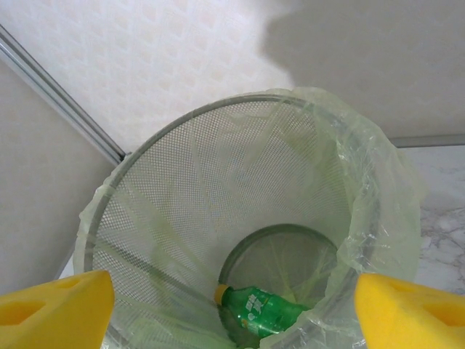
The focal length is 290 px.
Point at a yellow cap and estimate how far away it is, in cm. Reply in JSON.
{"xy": [221, 287], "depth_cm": 45.7}
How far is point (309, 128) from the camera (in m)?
0.28
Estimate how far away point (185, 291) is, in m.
0.38
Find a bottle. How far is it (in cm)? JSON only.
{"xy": [264, 313], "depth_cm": 38.6}
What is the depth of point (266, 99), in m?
0.30
